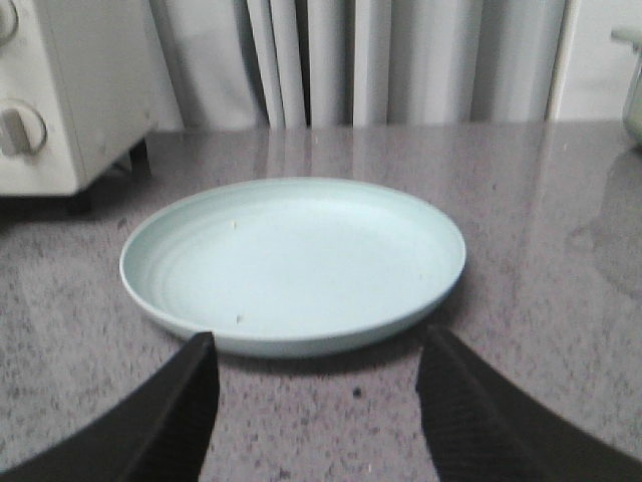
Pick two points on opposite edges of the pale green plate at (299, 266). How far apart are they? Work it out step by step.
True span ~ 18.5 cm
Edge pixels: (120, 267), (461, 267)
Apparent span = 461 - 120 = 341 px
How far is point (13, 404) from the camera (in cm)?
21.5
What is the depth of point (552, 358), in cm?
23.8
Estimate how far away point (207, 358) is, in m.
0.100
